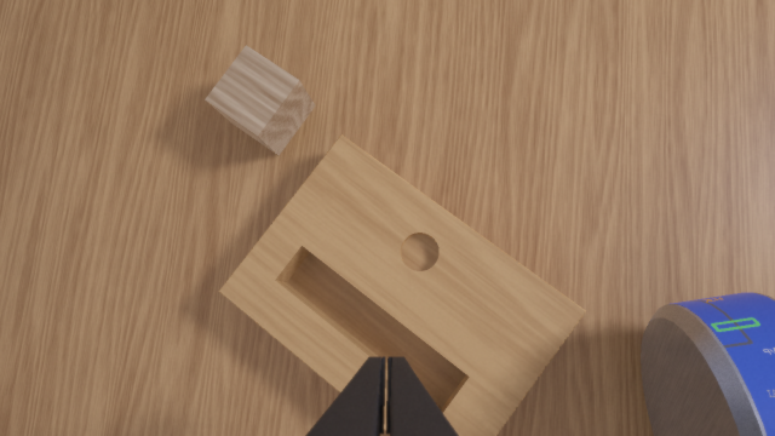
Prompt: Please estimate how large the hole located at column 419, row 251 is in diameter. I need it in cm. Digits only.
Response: 1.6

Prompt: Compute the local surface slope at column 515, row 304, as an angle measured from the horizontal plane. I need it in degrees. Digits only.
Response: 0

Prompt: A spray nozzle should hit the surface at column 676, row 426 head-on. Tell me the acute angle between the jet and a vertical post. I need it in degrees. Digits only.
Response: 90

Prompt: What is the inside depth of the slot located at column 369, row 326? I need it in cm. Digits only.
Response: 1.7

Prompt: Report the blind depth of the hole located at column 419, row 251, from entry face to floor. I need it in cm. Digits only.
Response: 0.5

